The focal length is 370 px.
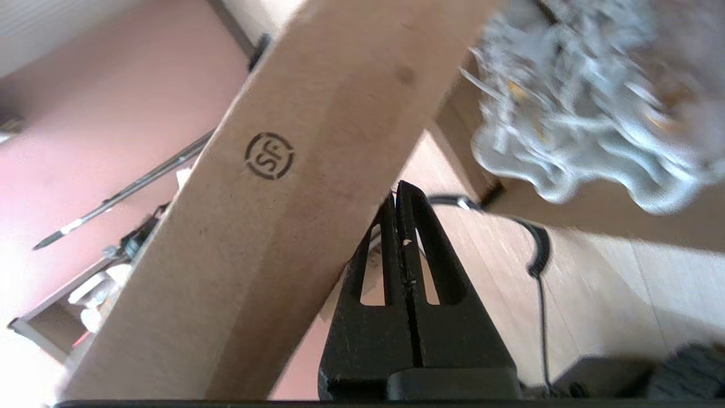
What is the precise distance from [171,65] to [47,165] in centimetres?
53.7

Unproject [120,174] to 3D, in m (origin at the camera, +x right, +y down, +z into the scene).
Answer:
(-0.875, -0.112, 1.305)

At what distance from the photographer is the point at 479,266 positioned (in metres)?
0.915

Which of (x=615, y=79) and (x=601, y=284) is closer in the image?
(x=615, y=79)

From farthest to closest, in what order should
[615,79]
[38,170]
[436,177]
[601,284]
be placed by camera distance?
[38,170] → [436,177] → [601,284] → [615,79]

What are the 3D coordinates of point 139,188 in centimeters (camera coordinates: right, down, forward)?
(-82.1, -6.0, 132.9)

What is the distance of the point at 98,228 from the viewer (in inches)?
51.73

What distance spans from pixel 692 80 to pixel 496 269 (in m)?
0.674

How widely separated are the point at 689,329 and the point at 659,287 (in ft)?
0.228

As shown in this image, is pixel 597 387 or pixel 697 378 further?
pixel 597 387

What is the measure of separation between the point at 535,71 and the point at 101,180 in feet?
4.808

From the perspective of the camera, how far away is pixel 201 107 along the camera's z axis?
1.405m

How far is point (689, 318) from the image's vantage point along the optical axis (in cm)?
45.7

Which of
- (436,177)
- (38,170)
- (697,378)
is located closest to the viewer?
(697,378)

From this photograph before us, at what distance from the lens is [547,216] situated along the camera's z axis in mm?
366

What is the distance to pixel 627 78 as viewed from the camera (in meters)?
0.228

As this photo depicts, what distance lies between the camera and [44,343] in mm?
1280

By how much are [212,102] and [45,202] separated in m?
0.658

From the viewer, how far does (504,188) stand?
0.443 m

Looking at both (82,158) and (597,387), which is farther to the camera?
(82,158)

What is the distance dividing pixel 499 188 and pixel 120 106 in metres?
1.355

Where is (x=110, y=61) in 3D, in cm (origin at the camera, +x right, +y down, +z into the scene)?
(-89.3, -50.8, 127.9)

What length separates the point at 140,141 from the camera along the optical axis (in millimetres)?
1308
